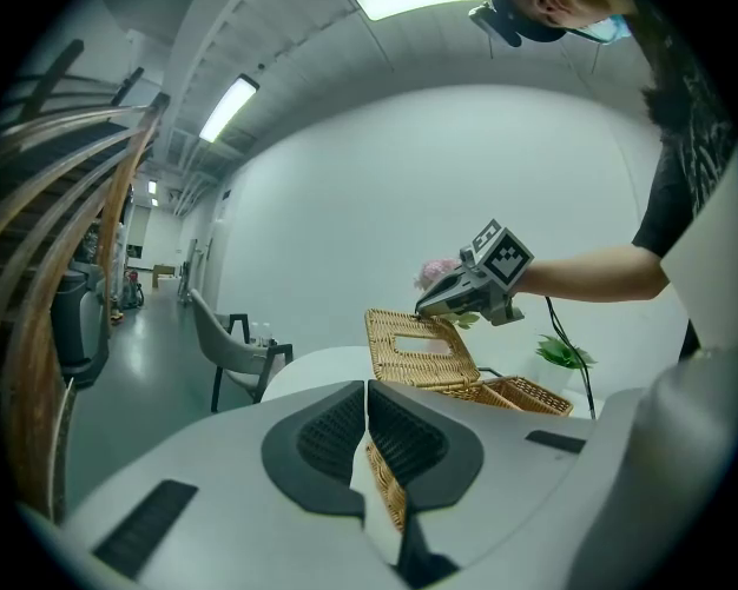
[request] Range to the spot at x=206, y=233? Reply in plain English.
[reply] Maybe 91.6 inches.
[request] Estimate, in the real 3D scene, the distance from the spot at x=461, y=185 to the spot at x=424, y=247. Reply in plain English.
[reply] Looks like 12.6 inches.
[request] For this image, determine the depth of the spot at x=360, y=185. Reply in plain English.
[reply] About 34.9 inches from the camera.
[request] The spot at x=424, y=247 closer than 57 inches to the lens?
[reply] Yes.
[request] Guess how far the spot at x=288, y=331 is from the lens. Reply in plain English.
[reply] Around 42.2 inches.
